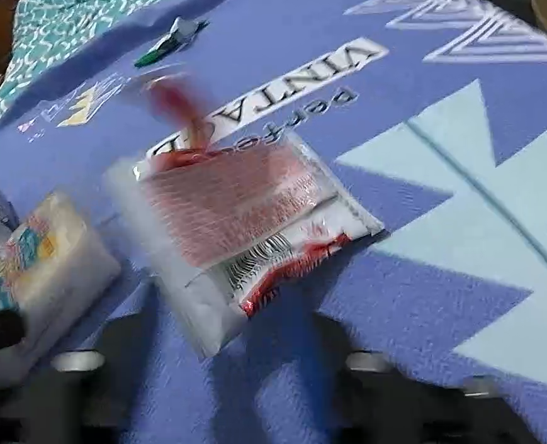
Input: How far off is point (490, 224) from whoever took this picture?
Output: 5.1 in.
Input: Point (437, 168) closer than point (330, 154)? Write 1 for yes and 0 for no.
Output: 1
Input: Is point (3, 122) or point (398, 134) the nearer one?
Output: Point (398, 134).
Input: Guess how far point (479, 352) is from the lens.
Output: 4.1 in.
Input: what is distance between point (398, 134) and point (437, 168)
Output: 1.2 in.
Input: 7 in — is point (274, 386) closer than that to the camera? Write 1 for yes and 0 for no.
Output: 1
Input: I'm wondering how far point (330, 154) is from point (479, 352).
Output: 4.5 in.
